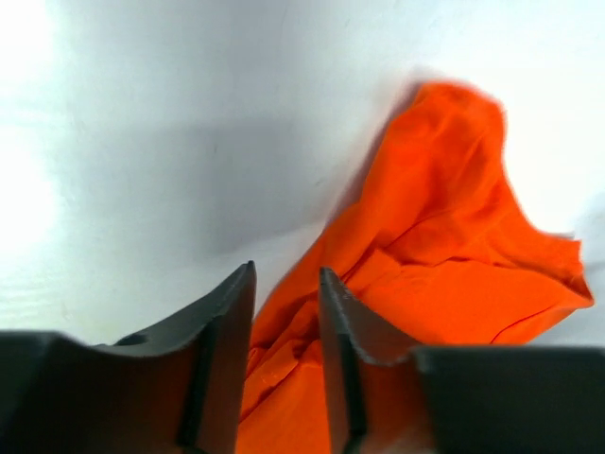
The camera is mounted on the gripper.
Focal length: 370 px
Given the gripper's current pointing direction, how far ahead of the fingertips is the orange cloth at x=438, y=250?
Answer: 3.2 centimeters.
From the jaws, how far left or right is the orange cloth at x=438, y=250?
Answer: 7.6 centimeters to the right.
